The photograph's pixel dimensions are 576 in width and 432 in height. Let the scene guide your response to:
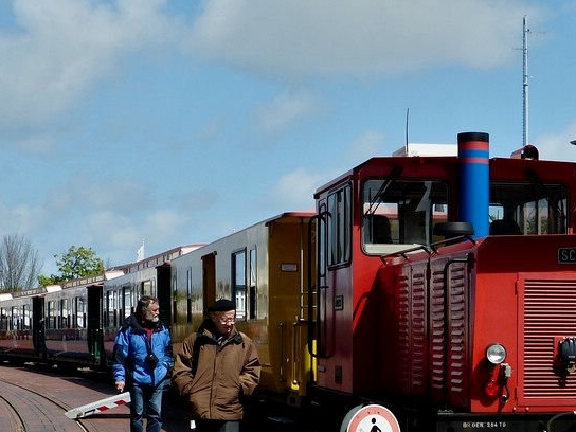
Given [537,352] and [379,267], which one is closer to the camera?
[537,352]

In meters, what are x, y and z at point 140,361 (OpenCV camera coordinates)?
(-1.63, 1.61, 13.68)

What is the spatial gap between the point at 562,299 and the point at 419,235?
8.38ft

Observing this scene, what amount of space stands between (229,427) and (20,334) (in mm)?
37976

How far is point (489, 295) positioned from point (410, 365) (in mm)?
1861

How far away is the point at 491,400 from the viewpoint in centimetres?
934

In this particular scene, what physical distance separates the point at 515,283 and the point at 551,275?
0.30 meters

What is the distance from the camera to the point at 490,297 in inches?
370

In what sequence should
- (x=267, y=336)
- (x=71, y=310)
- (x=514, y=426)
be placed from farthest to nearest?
(x=71, y=310) > (x=267, y=336) > (x=514, y=426)

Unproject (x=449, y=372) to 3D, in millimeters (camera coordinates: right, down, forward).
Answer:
(1270, 1228, 9725)

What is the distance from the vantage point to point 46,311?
141ft

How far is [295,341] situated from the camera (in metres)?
14.7

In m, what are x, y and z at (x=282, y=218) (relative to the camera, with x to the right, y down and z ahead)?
(-0.07, 0.03, 15.31)

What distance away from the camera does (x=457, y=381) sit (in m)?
9.61

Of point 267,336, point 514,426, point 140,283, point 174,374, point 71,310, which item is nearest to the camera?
point 514,426

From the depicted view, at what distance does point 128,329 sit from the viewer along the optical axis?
13.8 m

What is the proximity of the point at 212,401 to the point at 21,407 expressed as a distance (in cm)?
1370

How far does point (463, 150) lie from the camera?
37.4 feet

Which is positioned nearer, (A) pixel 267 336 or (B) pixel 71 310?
(A) pixel 267 336

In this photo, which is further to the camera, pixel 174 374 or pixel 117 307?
pixel 117 307

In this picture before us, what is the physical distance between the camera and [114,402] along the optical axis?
595 inches

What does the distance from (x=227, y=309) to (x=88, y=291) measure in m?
25.7

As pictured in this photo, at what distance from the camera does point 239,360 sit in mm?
10816
